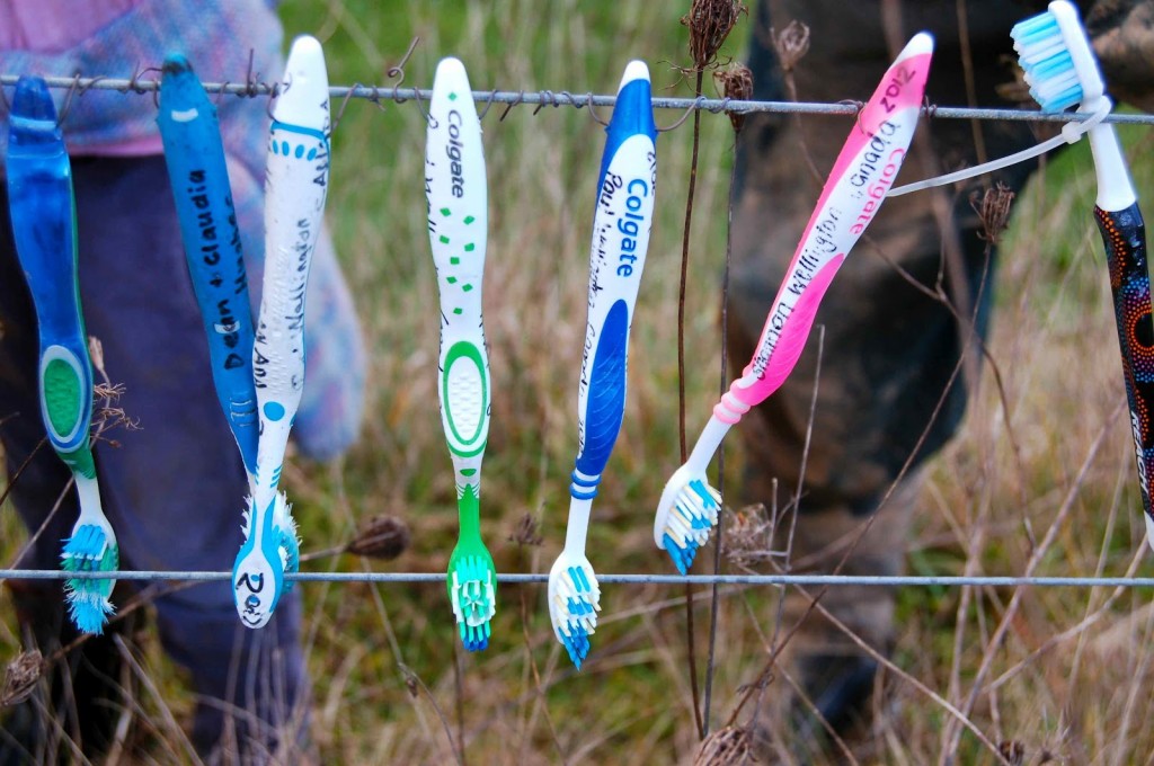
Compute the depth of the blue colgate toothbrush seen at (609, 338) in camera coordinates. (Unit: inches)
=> 20.3 inches
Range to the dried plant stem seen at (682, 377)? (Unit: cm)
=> 55.9 centimetres
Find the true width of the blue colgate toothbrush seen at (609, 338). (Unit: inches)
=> 0.5 inches
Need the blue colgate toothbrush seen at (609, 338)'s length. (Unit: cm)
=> 18.4 centimetres
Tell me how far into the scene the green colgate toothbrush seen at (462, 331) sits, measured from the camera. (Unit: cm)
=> 51.5 centimetres
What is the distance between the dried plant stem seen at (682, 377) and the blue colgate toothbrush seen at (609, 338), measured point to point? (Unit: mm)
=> 52 millimetres
